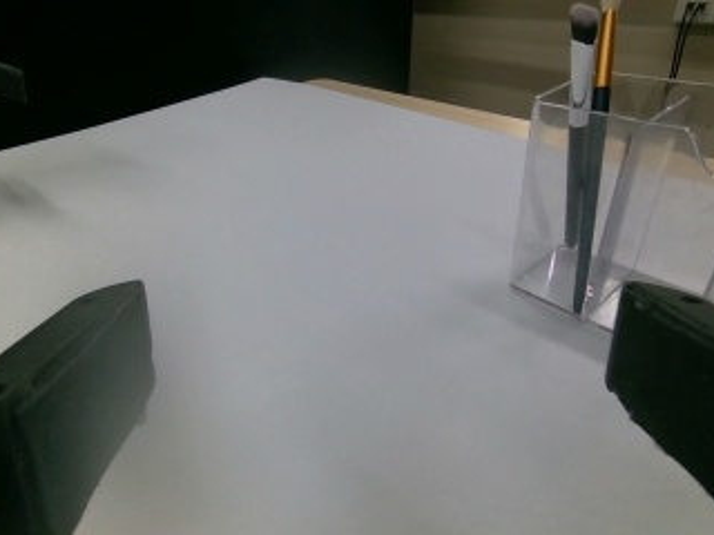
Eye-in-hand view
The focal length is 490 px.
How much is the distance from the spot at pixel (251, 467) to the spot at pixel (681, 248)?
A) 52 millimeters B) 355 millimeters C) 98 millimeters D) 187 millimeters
D)
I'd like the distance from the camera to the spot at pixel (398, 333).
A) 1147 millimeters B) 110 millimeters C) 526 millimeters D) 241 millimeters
D)
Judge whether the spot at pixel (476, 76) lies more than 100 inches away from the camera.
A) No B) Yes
A)
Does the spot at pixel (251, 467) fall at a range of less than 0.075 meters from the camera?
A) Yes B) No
B)
